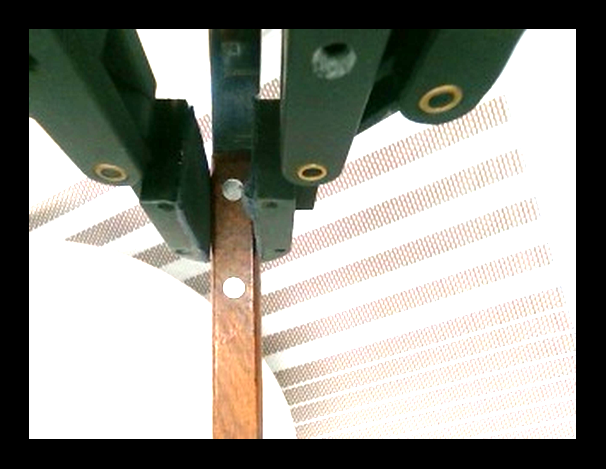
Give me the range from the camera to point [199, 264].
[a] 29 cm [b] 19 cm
b
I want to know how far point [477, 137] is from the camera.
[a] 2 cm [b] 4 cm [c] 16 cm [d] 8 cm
c
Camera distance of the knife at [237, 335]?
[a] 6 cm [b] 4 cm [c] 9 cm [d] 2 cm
c
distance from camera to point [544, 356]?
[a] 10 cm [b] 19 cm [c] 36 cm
b
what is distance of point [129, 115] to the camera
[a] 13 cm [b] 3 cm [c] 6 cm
c
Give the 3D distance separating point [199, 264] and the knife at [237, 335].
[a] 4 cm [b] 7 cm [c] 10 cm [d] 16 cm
c
